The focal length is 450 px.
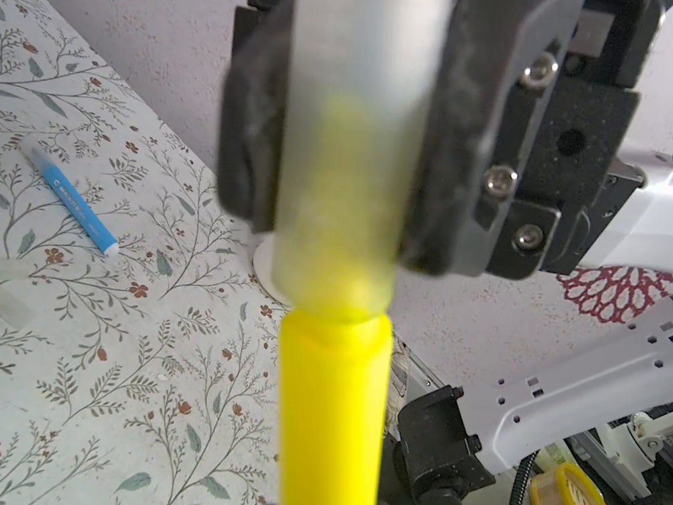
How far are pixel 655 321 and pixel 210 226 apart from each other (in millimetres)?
457

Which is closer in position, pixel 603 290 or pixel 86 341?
pixel 86 341

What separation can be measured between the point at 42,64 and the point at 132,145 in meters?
0.121

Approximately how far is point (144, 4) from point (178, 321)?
0.471 m

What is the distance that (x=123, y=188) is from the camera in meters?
0.482

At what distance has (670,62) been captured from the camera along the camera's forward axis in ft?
1.806

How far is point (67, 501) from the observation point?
27.7cm

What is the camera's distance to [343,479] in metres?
0.061

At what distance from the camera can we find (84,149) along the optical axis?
47.5cm

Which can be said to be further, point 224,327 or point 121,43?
point 121,43

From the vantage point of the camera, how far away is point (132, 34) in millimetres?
674

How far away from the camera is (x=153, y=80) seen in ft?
2.266

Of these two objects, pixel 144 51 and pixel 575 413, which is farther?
pixel 144 51

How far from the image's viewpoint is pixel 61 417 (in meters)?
0.304

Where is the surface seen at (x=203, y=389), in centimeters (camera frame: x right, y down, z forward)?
(-12.0, 11.5, 40.0)

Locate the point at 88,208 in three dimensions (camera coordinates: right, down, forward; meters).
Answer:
(-0.231, -0.038, 0.420)

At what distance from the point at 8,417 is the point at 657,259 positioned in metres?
0.410
